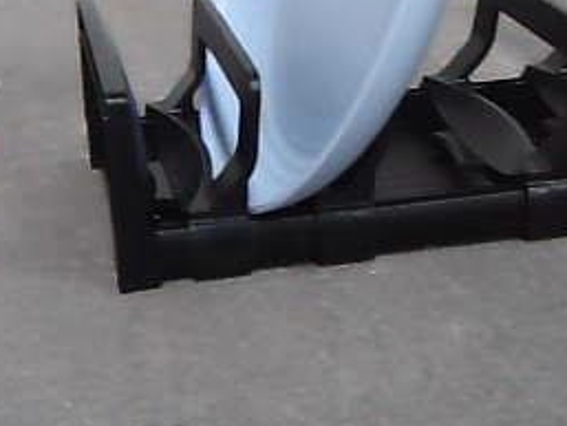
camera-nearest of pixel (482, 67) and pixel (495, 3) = pixel (495, 3)
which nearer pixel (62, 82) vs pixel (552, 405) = pixel (552, 405)
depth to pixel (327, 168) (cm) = 34.4
